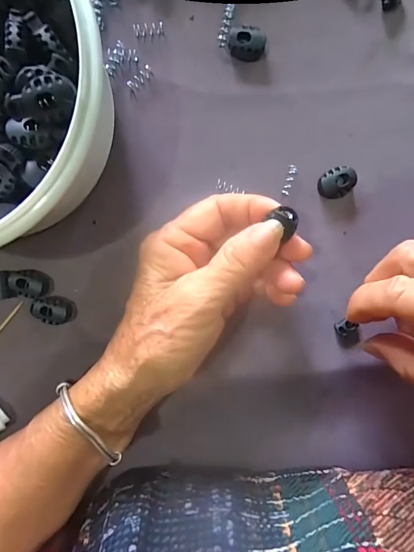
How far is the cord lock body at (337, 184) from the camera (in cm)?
22.4
